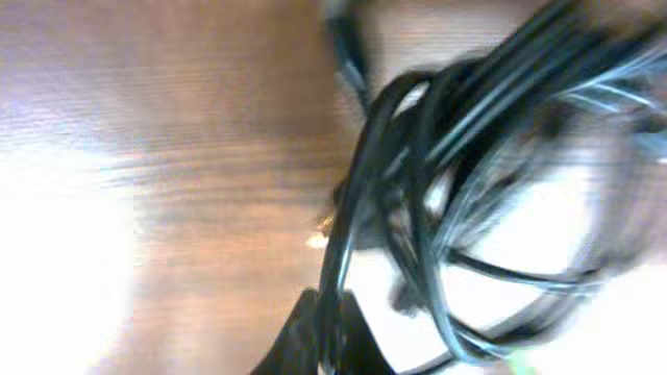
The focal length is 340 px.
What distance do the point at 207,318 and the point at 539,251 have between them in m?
0.213

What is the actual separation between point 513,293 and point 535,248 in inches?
1.66

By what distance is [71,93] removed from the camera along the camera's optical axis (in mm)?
124

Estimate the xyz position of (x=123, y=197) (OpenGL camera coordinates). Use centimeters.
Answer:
(-9.4, -0.4, -15.0)

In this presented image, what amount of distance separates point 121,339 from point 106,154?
0.412 feet

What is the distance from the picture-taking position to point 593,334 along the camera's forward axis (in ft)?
0.955

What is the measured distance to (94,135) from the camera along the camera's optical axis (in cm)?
13.3

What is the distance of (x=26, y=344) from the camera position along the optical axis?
0.624 ft

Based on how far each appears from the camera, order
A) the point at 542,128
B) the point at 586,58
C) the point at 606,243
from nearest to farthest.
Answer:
the point at 586,58
the point at 542,128
the point at 606,243

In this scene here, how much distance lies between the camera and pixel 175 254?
17.2 cm

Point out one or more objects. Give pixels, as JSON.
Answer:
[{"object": "cable strand", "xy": [344, 250]}]

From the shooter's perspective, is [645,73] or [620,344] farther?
[620,344]

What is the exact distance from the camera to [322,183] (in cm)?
16.3

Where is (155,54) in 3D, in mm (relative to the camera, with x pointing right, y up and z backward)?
(-64, 48, -121)

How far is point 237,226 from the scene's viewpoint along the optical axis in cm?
16.8

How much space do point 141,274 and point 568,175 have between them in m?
0.238

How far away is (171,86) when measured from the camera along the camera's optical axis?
0.128 metres

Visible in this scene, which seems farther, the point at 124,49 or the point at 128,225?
the point at 128,225
